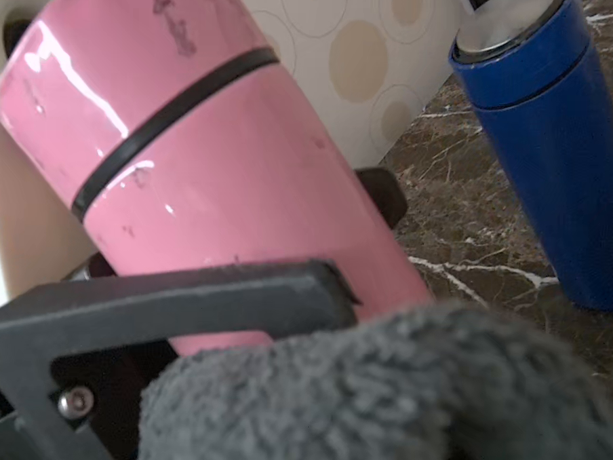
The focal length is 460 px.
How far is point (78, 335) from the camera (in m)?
0.092
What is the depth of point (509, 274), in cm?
41.6
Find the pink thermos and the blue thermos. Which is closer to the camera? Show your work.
Pink thermos: pixel (196, 146), depth ≈ 9.0 cm
Blue thermos: pixel (557, 160), depth ≈ 26.5 cm
Depths: 9.0 < 26.5
Answer: pink thermos
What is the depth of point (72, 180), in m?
0.099
